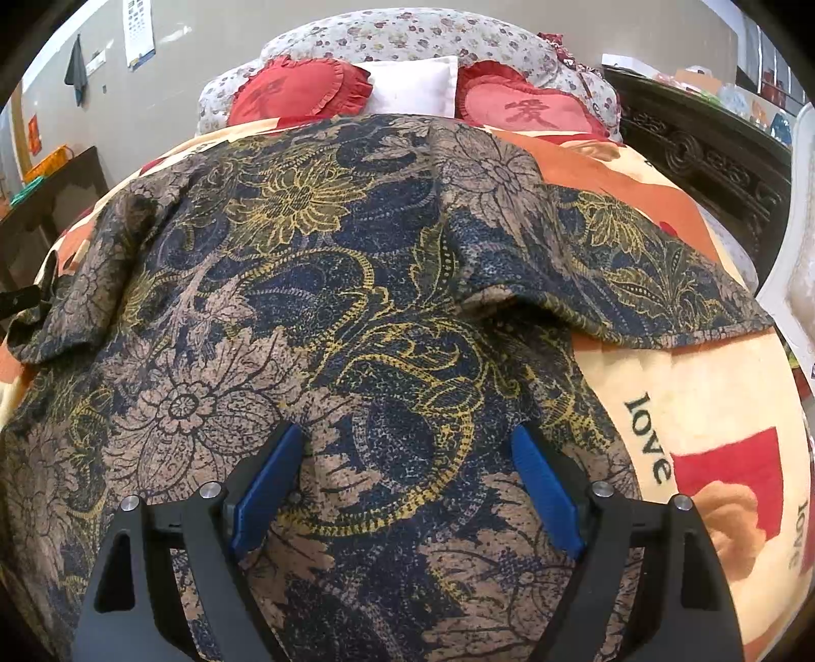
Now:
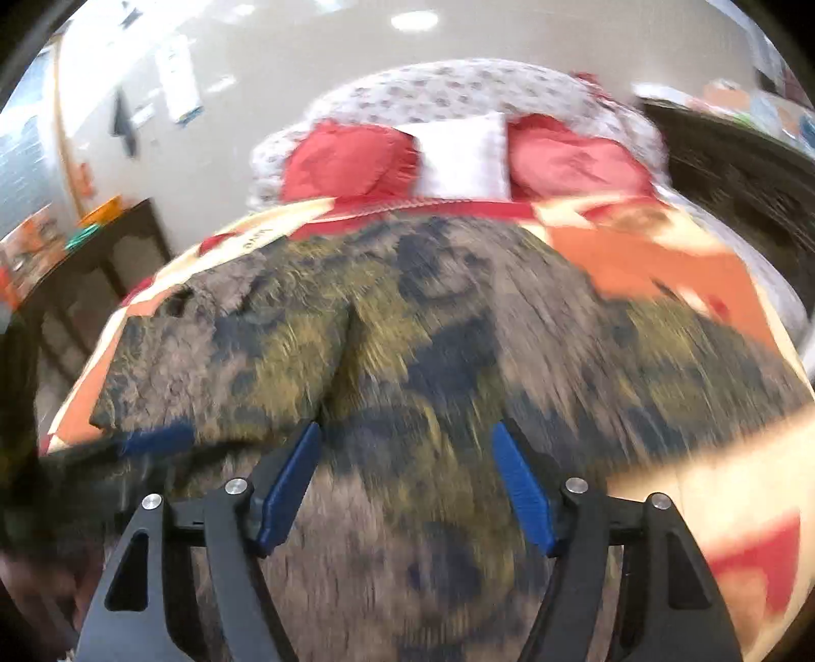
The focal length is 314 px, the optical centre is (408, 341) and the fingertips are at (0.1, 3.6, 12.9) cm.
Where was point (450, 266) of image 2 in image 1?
[390, 139]
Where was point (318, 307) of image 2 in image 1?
[254, 182]
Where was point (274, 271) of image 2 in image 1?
[213, 164]
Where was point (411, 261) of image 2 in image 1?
[352, 138]
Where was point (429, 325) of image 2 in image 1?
[366, 183]
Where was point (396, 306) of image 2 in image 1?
[330, 170]
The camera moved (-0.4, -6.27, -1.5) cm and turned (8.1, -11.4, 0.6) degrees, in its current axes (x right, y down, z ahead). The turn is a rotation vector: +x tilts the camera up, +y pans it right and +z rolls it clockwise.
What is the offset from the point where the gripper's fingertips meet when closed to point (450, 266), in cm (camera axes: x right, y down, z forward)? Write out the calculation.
Same point in image 1: (390, 139)
Lens distortion: too large to triangulate
Depth ≈ 23.1 cm
Right of the camera ≈ 3.1 cm
Down from the camera ≈ -5.7 cm
From the fingertips = (right, down, depth) − fingertips = (3.1, -5.7, 23.1) − (0.1, 3.6, 12.9) = (3.0, -9.3, 10.2) cm
Between the fingers? no
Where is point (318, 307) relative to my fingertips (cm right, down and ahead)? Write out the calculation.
Same point in image 1: (254, 182)
Lens distortion: too large to triangulate
Depth ≈ 25.0 cm
Right of the camera ≈ -7.4 cm
Down from the camera ≈ -2.8 cm
From the fingertips = (right, down, depth) − fingertips = (-7.4, -2.8, 25.0) − (0.1, 3.6, 12.9) = (-7.5, -6.4, 12.1) cm
Between the fingers? no
